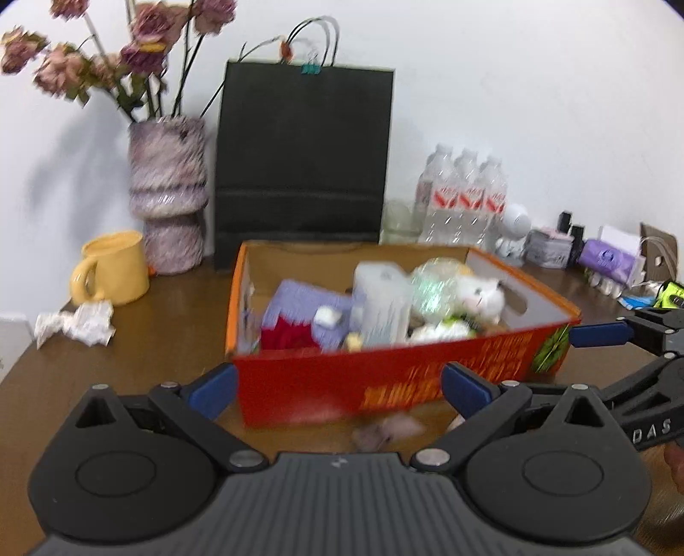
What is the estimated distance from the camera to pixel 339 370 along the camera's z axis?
7.99 inches

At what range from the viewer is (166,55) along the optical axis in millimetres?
278

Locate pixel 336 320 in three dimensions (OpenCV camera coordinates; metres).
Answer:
(-0.005, 0.037, 0.349)

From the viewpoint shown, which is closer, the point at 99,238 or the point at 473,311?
the point at 473,311

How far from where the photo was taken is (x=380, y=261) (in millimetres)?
435

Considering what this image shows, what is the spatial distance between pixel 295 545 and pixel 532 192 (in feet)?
2.76

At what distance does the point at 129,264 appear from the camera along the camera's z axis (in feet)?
1.16

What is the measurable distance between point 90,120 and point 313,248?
0.52 m

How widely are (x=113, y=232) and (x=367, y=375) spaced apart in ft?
1.89

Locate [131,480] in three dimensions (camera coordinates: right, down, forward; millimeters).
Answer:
(-41, 38, 44)

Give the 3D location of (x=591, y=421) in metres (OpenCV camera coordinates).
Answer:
(0.072, 0.039, 0.065)

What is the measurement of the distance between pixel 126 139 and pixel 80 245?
24.1 cm

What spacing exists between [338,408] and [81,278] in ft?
1.09

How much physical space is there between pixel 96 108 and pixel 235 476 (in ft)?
2.24

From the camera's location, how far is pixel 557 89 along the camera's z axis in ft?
1.85

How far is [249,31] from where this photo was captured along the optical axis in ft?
1.38

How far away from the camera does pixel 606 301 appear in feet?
1.64

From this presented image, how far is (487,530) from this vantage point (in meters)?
0.04

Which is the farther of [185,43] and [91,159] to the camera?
[91,159]

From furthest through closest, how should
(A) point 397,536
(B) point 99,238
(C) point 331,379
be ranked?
(B) point 99,238, (C) point 331,379, (A) point 397,536

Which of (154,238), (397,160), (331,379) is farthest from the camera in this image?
(397,160)

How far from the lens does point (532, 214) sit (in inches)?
27.46

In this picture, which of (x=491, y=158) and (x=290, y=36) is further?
(x=491, y=158)
